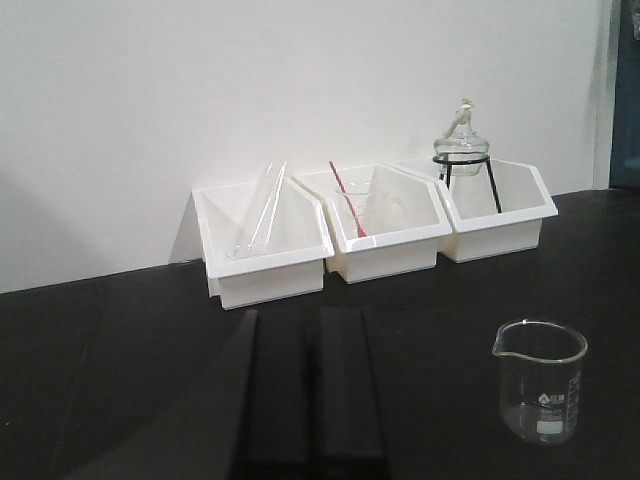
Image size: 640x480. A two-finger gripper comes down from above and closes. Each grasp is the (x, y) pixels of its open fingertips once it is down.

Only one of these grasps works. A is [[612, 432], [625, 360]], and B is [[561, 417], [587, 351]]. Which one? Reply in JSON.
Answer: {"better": "B", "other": "misses"}

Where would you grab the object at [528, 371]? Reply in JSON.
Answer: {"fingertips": [[483, 357], [597, 391]]}

